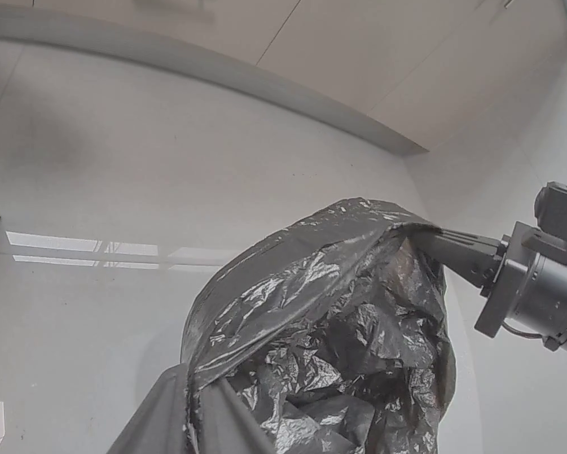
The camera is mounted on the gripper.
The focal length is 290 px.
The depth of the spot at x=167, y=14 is 16.5 in.
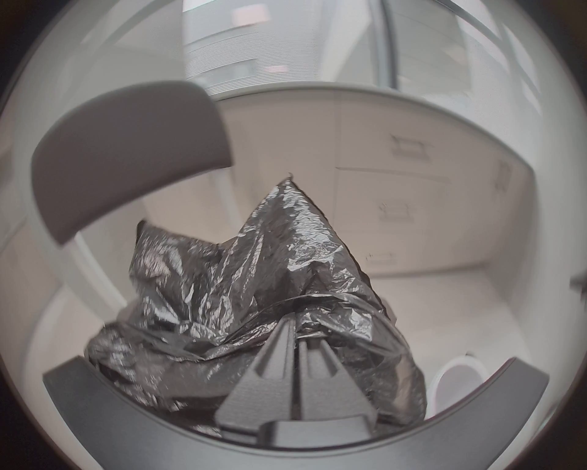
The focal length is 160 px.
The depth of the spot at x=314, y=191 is 19.3 in.
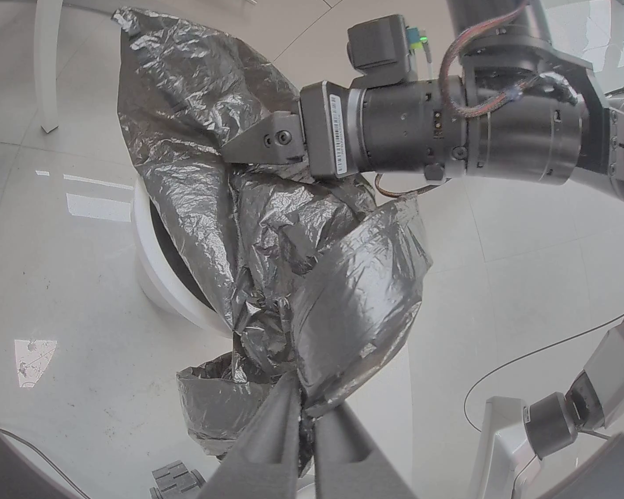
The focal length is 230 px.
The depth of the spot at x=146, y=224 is 5.1 in.
